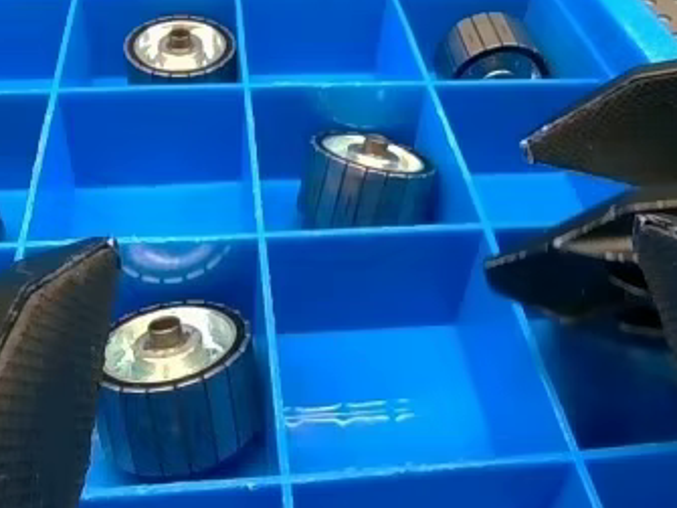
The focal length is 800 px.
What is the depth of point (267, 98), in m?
0.217
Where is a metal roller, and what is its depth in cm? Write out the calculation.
Position in the image: (366, 181)
Opposite edges: (304, 180), (435, 180)
Size in the image = 435 - 304 = 131 px
Physical size ~ 3.4 cm
Depth = focal length * physical size / size in the image = 800 * 3.4 / 131 = 20.8 cm
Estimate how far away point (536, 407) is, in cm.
15.1
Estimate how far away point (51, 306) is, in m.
0.082
